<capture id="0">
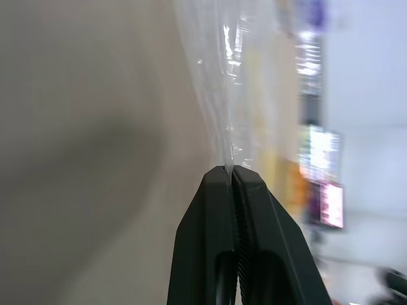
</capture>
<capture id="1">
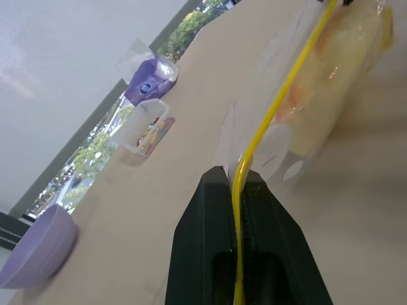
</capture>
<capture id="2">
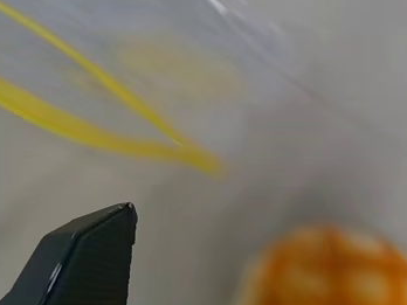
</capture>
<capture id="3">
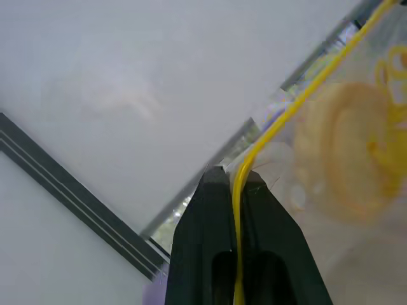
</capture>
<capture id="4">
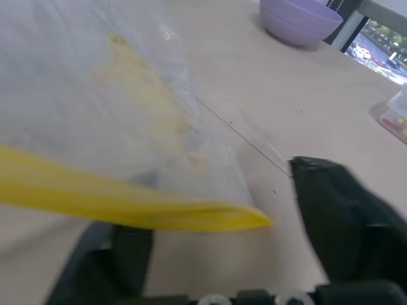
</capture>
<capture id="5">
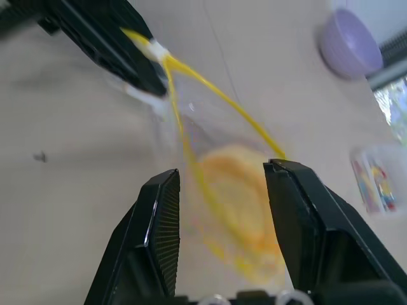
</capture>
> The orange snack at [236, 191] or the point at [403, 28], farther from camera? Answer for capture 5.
The point at [403, 28]
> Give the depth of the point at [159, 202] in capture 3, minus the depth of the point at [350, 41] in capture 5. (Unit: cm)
18.8cm
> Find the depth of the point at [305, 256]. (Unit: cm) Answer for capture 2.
17.8cm
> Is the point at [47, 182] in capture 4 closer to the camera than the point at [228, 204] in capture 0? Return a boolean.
False
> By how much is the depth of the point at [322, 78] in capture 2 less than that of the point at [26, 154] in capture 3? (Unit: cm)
32.4cm
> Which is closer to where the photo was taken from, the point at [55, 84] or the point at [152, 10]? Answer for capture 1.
The point at [55, 84]
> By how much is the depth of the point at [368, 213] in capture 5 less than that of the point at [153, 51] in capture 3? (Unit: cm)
30.5cm
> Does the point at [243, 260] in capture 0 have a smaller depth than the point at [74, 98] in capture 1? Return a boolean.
True
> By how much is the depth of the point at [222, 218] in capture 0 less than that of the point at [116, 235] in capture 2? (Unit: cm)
2.9cm
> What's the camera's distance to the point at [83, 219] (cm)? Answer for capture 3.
57.8cm
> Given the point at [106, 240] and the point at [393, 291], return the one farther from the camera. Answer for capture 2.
The point at [393, 291]
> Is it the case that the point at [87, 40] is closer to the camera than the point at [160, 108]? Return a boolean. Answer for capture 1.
False
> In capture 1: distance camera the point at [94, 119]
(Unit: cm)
66.6cm
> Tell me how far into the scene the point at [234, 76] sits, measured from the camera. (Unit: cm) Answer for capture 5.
31.0cm
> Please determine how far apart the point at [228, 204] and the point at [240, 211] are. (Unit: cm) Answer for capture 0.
0.4cm
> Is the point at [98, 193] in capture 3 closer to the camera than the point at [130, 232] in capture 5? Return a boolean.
False
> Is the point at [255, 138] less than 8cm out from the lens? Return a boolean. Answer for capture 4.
False
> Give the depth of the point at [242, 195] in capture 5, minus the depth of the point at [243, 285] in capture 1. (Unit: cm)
18.9cm
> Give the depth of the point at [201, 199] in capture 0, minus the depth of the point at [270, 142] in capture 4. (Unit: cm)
-11.5cm
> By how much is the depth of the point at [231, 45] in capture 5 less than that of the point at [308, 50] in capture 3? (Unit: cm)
42.8cm
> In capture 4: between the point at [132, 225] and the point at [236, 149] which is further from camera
The point at [236, 149]
